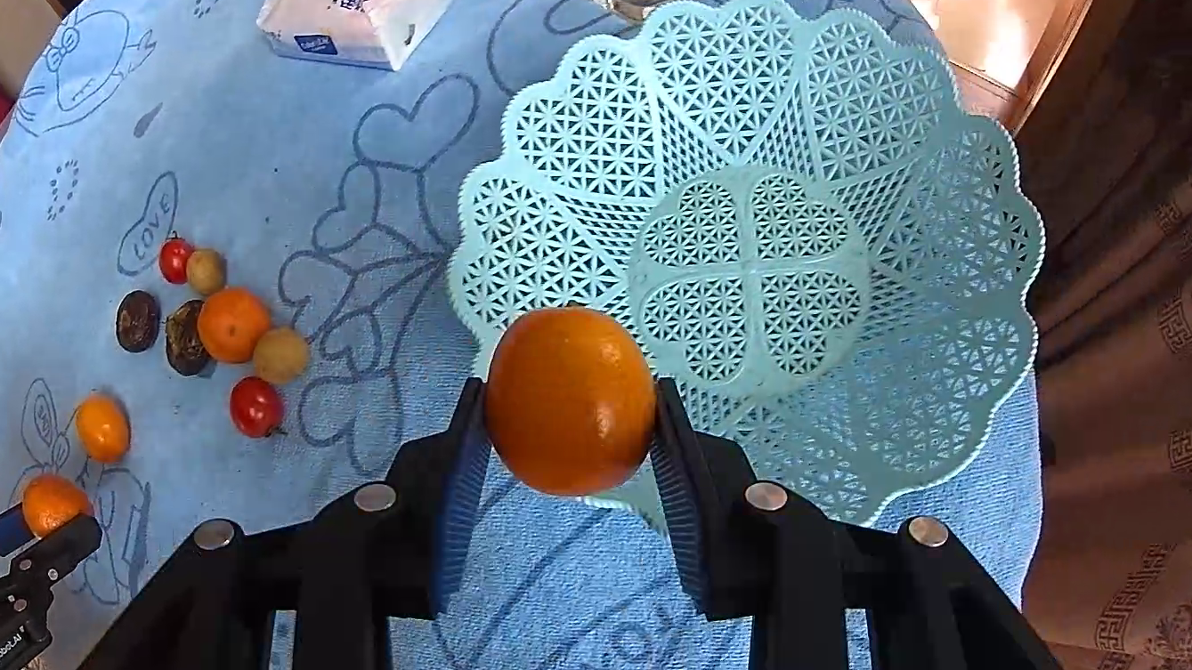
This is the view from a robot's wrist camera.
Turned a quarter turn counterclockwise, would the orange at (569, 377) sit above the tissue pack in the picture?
Yes.
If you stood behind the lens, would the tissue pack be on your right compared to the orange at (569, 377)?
No.
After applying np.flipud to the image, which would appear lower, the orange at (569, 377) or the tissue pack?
The tissue pack.
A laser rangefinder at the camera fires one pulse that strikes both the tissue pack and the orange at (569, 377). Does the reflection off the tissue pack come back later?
Yes.
